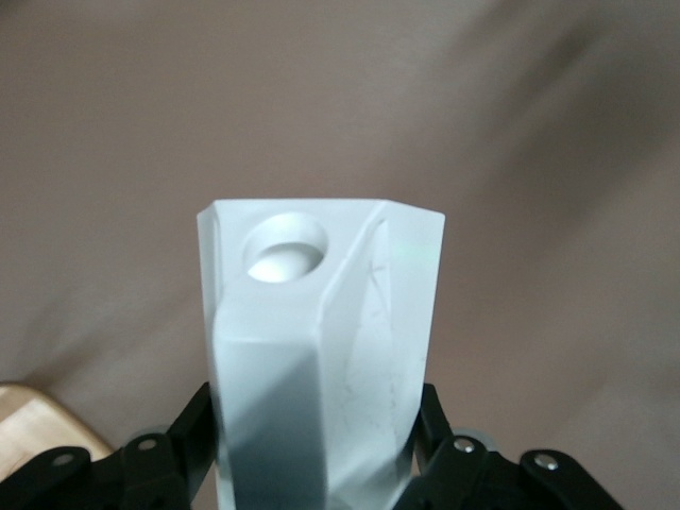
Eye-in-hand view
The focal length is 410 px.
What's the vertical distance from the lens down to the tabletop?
19.8 inches.
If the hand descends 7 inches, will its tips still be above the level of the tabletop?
Yes.
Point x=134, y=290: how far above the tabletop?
0.0 inches.
